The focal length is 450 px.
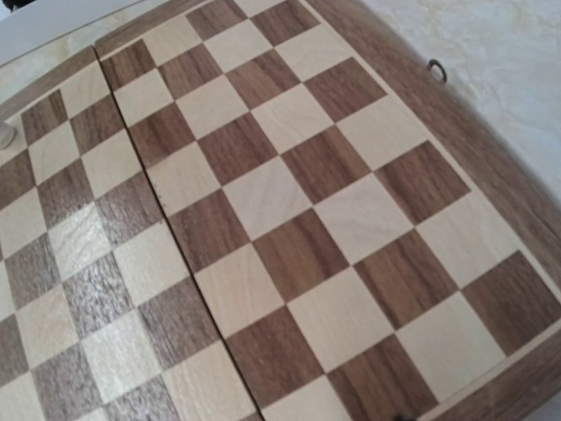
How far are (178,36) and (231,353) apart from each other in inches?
7.14

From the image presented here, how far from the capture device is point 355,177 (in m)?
0.189

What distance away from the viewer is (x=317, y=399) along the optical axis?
15.4cm

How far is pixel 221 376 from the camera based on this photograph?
0.539 feet

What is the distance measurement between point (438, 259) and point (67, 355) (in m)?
0.161

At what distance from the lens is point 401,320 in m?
0.161

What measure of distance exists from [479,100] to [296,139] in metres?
0.104

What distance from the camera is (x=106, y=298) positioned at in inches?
7.38

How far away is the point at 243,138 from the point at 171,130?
0.039 metres

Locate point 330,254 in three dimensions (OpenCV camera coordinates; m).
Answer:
(0.022, 0.017, 0.177)

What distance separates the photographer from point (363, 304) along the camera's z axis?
166mm

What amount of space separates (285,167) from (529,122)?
13.1 cm

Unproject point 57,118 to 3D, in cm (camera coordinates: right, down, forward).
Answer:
(-12.7, -5.3, 24.1)

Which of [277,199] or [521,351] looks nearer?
[521,351]

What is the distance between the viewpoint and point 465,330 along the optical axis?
0.155 metres

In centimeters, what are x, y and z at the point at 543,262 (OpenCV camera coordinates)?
(10.4, 2.0, 15.9)

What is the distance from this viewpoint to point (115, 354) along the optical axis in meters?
0.176

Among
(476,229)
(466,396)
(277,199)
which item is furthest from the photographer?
(277,199)

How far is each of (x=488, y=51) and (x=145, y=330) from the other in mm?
232

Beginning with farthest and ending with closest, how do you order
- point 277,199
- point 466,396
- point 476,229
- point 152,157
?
point 152,157 > point 277,199 > point 476,229 > point 466,396

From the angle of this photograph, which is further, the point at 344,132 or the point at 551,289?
the point at 344,132

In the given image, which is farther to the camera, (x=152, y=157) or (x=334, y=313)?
(x=152, y=157)

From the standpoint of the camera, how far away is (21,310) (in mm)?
194
